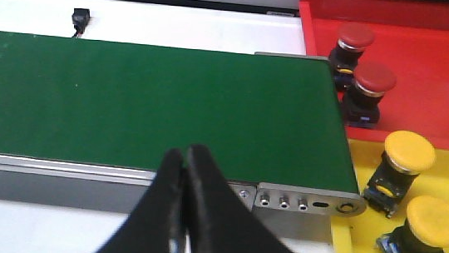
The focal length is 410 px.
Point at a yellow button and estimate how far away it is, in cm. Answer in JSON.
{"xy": [427, 212], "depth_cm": 28.9}
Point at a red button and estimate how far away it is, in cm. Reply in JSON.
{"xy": [373, 76], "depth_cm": 38.8}
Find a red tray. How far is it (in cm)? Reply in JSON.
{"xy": [411, 27], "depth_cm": 56.9}
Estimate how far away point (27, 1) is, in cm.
59.9
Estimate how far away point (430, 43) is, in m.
0.547
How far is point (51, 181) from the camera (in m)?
0.338
